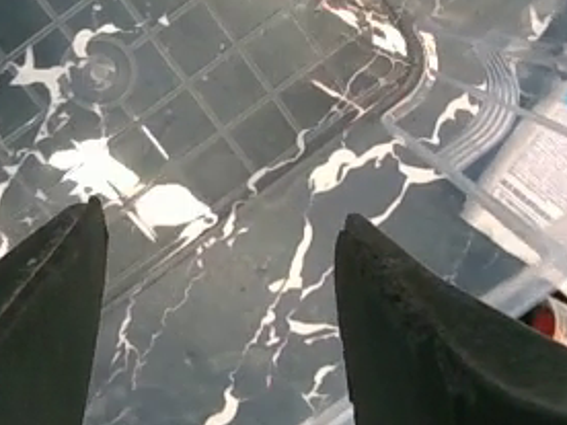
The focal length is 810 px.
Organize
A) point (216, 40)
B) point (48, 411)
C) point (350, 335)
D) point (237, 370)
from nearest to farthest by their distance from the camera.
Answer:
point (48, 411)
point (350, 335)
point (216, 40)
point (237, 370)

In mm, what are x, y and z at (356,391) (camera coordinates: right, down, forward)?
(11, 26, 125)

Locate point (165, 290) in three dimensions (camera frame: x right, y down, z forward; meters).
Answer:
(-0.044, 0.029, 0.304)

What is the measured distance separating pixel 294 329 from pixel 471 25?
0.134m

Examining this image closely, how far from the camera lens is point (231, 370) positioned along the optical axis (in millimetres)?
323

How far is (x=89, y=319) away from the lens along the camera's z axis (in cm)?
13.6

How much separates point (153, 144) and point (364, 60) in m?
0.082

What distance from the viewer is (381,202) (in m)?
0.312

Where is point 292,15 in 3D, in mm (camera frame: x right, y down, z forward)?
(3, -69, 278)

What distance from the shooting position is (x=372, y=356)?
113mm

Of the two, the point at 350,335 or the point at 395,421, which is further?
the point at 350,335

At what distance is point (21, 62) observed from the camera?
0.859 feet

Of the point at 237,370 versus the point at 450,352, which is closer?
the point at 450,352

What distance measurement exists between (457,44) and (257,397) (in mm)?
158

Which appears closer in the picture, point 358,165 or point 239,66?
point 239,66

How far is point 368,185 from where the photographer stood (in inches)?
12.15

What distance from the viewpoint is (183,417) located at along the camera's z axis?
32.5 cm

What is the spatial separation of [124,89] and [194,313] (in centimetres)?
9.1

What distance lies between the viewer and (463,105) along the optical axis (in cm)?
30.6

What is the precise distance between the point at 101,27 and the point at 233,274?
4.12 inches

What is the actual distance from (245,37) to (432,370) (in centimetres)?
21.1

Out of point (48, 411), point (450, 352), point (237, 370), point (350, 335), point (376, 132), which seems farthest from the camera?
point (237, 370)

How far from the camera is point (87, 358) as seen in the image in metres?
0.135
